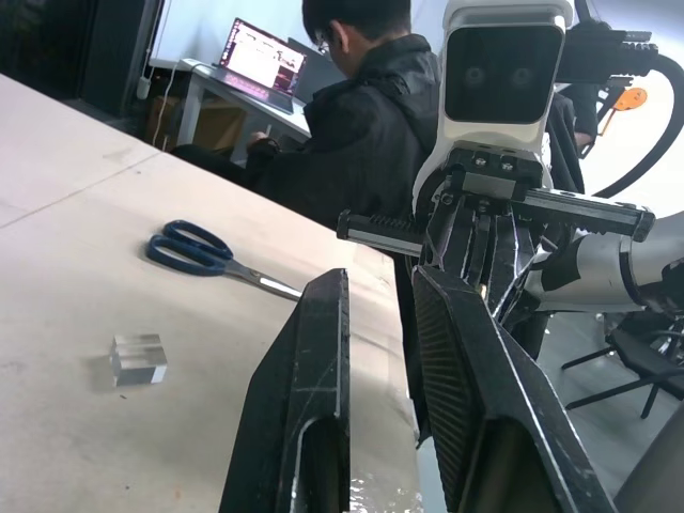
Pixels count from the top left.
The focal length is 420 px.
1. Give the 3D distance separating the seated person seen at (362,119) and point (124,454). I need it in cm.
69.3 cm.
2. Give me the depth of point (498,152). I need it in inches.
6.8 in.
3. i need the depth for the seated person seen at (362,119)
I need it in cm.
80.2 cm.
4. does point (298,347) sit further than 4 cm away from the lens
Yep.
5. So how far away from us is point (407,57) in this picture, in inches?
33.7 in.
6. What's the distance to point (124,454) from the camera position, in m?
0.240 m.
